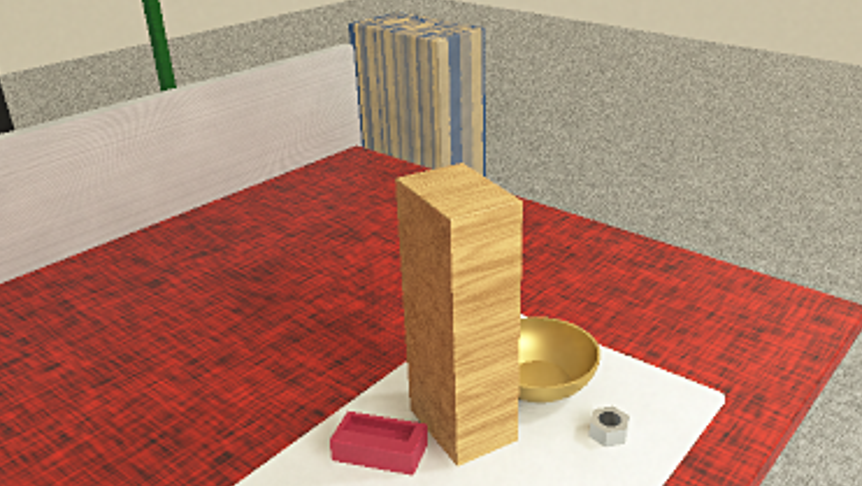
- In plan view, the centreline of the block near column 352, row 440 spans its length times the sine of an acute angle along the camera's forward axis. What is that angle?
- 18 degrees
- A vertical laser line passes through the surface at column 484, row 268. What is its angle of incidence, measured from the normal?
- 90 degrees
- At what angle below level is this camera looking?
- 28 degrees
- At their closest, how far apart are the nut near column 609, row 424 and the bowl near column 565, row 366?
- 2.3 centimetres
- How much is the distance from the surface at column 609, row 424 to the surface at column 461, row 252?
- 24.4 centimetres
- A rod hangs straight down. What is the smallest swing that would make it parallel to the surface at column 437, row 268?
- 0 degrees
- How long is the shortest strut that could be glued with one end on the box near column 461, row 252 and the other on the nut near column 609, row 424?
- 6.4 centimetres
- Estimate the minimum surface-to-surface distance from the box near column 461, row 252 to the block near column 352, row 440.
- 0.8 centimetres
